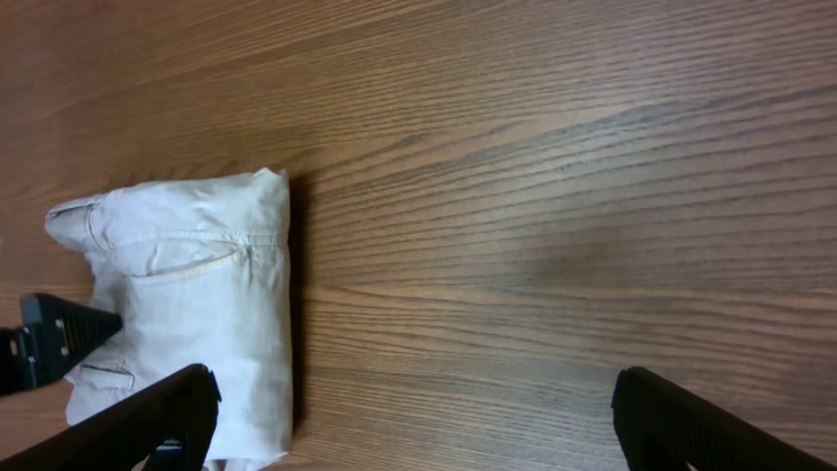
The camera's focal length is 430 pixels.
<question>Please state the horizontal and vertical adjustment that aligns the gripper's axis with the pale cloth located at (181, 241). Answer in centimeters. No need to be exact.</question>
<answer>19 cm left; 7 cm down</answer>
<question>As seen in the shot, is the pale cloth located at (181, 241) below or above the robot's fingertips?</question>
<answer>Above</answer>
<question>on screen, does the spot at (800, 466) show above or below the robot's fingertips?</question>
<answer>Below</answer>
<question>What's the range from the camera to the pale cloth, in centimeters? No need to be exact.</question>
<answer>Roughly 33 cm</answer>
